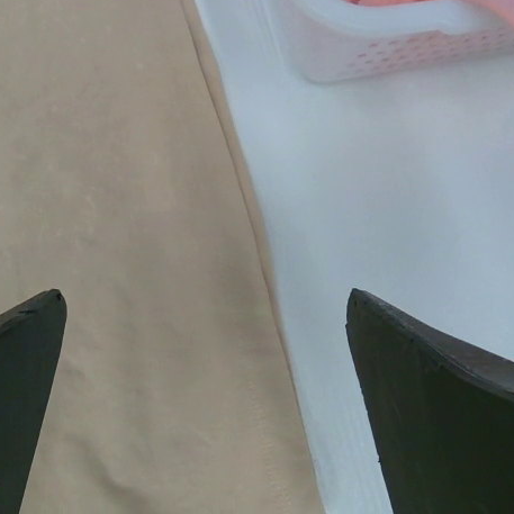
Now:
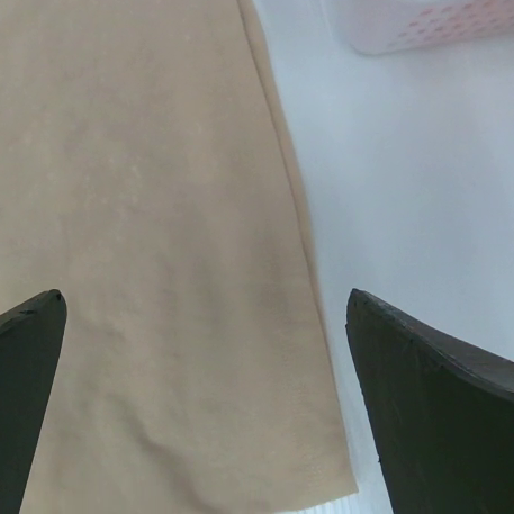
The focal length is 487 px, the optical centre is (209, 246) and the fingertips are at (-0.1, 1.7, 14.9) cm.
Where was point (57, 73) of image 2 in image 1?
[6, 102]
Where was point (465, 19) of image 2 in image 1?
[409, 51]
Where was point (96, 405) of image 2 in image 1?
[55, 448]
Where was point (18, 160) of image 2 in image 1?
out of view
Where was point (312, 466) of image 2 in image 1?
[281, 497]
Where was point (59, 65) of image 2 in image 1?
[7, 94]
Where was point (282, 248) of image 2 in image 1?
[242, 275]
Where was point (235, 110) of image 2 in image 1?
[191, 138]
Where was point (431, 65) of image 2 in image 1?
[378, 93]
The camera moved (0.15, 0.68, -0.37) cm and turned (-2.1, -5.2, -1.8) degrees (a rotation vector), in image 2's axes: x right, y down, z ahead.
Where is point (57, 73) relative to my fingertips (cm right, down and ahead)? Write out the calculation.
In image 1: (6, 102)
Lens distortion: small
Corrected for the turn = (6, 102) rotated by (2.1, 5.2, 1.8) degrees = (59, 82)
Shift in y = 82 - 73 = 9 px, too small to triangulate
Depth: about 30.6 cm
Right of the camera = (x - centre x) * depth / focal length = (57 - 209) * 30.6 / 487 = -9.6 cm
Down from the camera = (y - centre y) * depth / focal length = (73 - 246) * 30.6 / 487 = -10.9 cm
From the fingertips = (right, down, depth) - fingertips = (-9.6, -10.9, 30.6) - (-0.1, 1.7, 14.9) = (-9.5, -12.6, 15.7) cm
Would closing now pinch that exact spot? no
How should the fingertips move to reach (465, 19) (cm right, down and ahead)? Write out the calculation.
In image 1: (409, 51)
Lens distortion: small
Corrected for the turn = (409, 51) rotated by (2.1, 5.2, 1.8) degrees = (473, 28)
Shift in y = 28 - 19 = 9 px, too small to triangulate
Depth: about 25.7 cm
Right of the camera: about 13.7 cm
Down from the camera: about -12.1 cm
From the fingertips = (right, down, depth) - fingertips = (13.7, -12.1, 25.7) - (-0.1, 1.7, 14.9) = (13.8, -13.8, 10.8) cm
Would closing now pinch that exact spot? no
